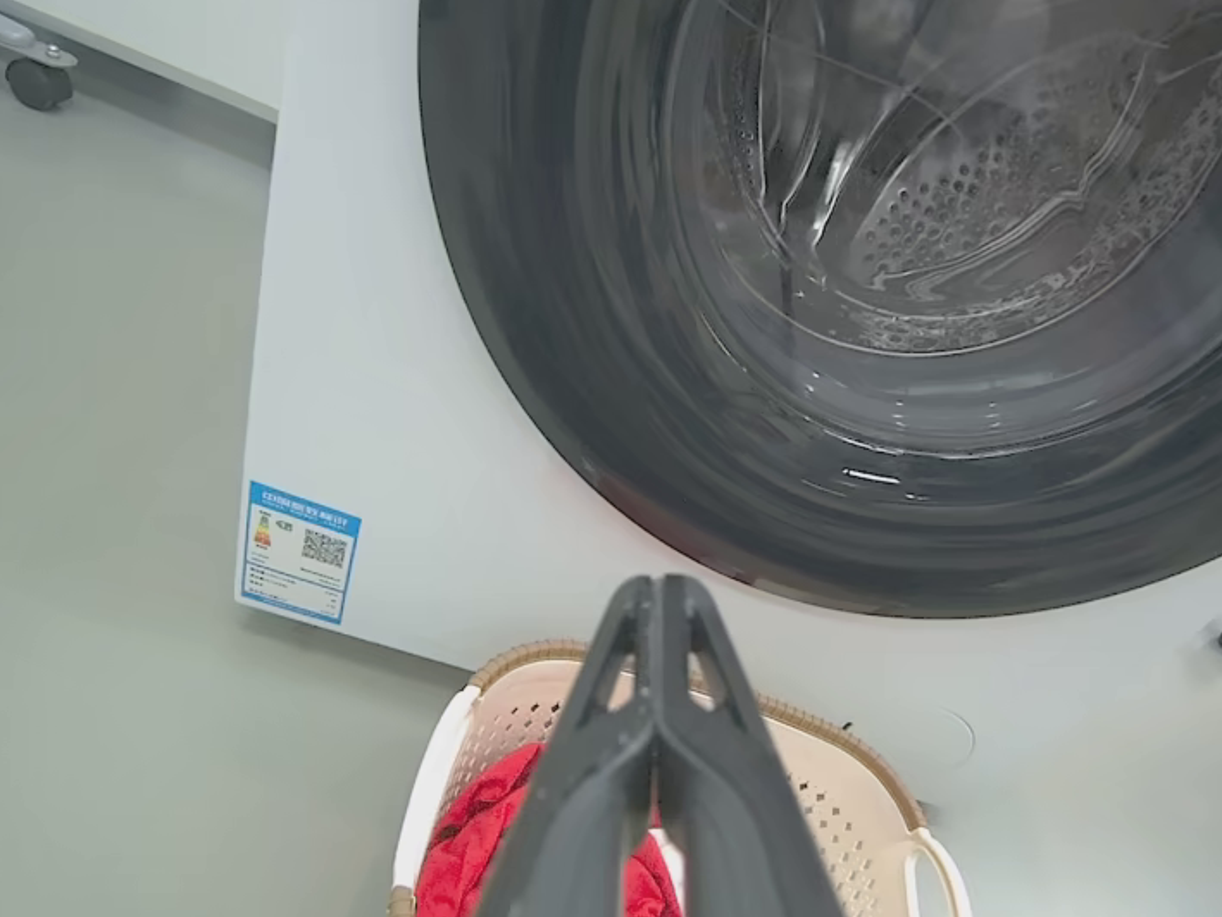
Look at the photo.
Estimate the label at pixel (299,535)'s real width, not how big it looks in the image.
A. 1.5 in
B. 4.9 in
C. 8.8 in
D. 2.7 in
D
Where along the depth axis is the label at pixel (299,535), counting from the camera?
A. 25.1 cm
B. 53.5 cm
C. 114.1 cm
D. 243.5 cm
B
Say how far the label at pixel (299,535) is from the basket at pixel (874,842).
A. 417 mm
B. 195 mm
A
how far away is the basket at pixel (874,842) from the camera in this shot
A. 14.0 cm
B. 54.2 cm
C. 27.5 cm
B
